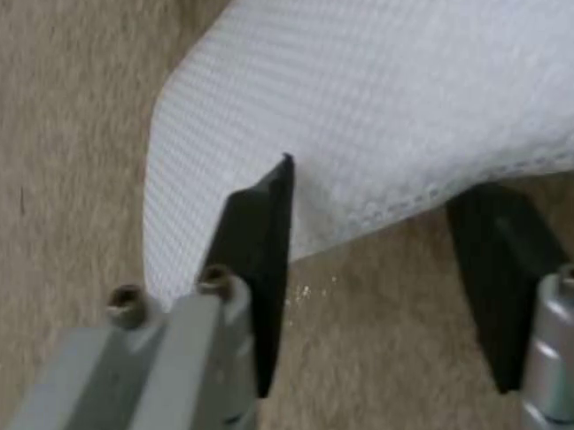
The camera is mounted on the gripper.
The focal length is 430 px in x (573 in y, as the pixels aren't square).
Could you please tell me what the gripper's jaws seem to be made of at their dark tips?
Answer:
Black rubber or plastic
How far away from the viewer does the point at (95,300) sit?
Answer:
~0.257m
Give the depth of the spot at (474,51) relative to the camera.
Answer:
~0.101m
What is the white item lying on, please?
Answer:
A brown, speckled surface
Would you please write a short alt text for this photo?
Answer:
A robot gripper reaches toward a white textured cloth on a brown surface.
Estimate, in the real 3D scene, the distance from the spot at (474,51) to the point at (414,98).
Answer:
~0.019m
